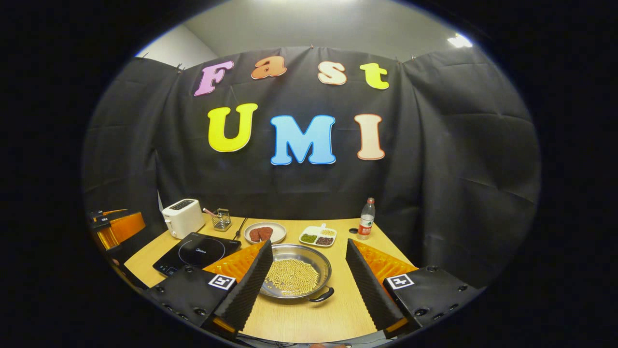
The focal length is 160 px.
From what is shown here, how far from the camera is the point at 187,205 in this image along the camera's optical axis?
0.589 metres

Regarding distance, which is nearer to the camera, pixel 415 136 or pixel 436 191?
pixel 436 191

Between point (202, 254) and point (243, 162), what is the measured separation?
0.594m

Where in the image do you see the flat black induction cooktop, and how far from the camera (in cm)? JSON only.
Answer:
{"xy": [195, 252], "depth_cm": 39.2}

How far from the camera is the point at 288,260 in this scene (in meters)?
0.491

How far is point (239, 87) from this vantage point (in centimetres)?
73.2

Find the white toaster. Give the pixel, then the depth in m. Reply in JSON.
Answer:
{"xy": [182, 217], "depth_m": 0.519}

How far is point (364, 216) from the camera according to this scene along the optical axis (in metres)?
0.646

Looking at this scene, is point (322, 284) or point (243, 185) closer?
point (322, 284)

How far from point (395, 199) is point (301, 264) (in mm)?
734

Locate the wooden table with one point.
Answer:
(309, 319)

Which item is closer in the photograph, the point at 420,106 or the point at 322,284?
the point at 322,284

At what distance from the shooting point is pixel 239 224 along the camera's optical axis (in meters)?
0.772

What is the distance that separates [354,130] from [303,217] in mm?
657

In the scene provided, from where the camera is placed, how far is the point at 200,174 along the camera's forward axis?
2.622 feet

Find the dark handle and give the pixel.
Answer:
(323,296)

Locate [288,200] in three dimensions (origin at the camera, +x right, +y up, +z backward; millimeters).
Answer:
(-125, -150, -878)

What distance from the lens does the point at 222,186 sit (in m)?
0.833

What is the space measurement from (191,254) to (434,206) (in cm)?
114.9

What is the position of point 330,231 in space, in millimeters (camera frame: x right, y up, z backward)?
(100, -300, -722)

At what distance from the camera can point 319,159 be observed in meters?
0.850
